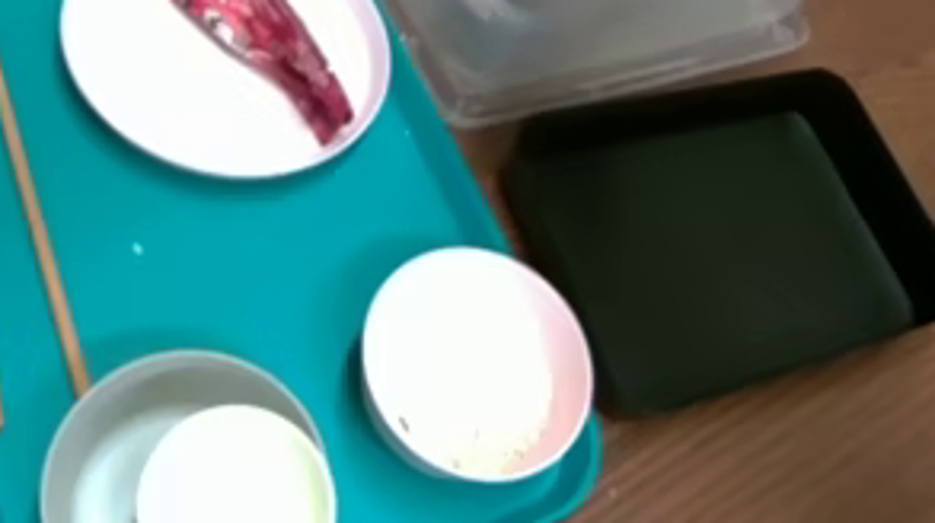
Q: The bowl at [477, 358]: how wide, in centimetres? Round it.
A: 12
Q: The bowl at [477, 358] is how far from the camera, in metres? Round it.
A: 0.54
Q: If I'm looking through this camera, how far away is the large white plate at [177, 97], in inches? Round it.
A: 23
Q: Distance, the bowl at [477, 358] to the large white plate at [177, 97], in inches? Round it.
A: 9
